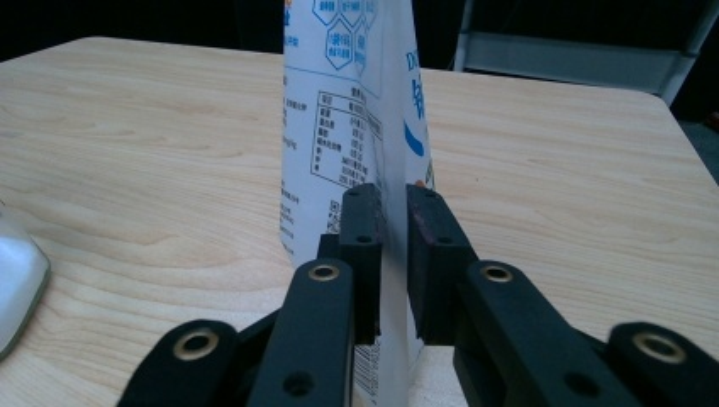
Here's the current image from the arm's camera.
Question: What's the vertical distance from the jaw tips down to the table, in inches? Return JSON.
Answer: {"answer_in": 3.1}

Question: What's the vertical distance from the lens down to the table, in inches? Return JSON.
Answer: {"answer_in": 6.1}

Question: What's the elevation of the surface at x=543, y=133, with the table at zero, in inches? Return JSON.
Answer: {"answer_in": 0.0}

